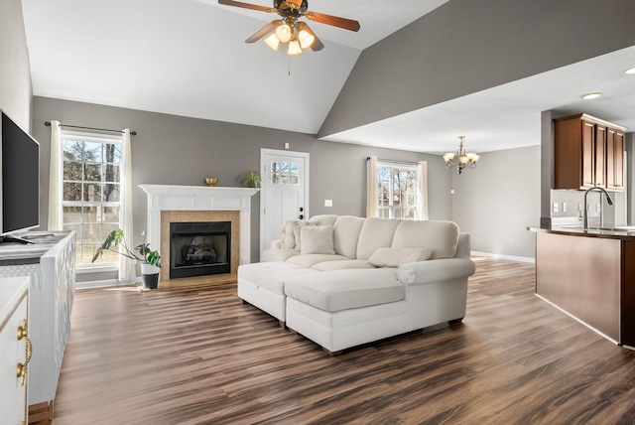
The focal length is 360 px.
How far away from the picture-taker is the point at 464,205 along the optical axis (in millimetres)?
8844

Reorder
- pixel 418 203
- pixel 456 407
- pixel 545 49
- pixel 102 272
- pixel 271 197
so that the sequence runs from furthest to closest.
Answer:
pixel 418 203
pixel 271 197
pixel 102 272
pixel 545 49
pixel 456 407

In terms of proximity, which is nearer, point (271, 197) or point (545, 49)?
point (545, 49)

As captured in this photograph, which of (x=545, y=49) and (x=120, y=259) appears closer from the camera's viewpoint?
(x=545, y=49)

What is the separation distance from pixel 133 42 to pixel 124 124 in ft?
4.30

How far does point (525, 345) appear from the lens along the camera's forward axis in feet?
9.80

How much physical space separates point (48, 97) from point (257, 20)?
2.99 metres

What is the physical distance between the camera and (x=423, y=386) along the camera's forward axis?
7.44 feet

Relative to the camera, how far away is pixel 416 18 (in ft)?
15.1

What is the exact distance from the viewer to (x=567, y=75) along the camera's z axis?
3.50 m

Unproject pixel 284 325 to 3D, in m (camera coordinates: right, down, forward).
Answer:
(-0.31, 1.07, 3.38)

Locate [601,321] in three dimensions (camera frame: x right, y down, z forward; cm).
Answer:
(264, 101, 332)

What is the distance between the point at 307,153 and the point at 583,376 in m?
5.43

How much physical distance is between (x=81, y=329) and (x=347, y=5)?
14.5 feet

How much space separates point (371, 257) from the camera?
391cm

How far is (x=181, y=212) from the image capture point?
5551 millimetres

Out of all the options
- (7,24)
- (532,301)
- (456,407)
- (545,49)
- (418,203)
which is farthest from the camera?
(418,203)

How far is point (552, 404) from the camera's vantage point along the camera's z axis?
2066 mm

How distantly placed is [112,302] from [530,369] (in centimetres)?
429

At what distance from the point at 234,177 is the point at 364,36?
119 inches

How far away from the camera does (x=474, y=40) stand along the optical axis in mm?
3957

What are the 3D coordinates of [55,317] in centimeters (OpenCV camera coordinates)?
(-140, 56, 190)

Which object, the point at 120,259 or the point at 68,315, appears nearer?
the point at 68,315
